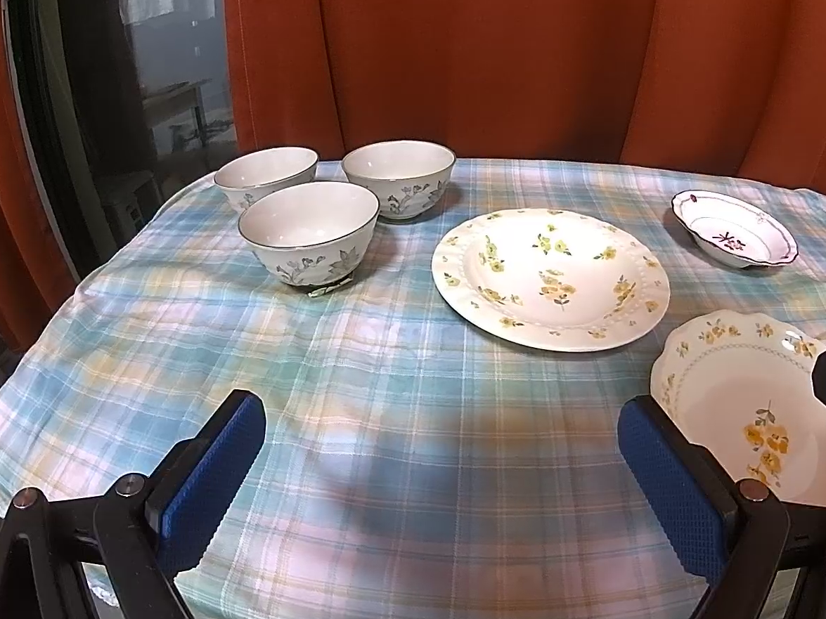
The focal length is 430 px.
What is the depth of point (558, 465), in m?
0.238
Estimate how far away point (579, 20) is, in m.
0.510
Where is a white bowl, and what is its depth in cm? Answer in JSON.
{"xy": [417, 183], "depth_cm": 44.7}
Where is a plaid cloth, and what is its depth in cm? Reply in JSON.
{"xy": [441, 506], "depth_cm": 21.8}
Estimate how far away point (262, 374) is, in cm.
29.9
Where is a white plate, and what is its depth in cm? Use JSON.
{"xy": [542, 278], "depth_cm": 40.1}
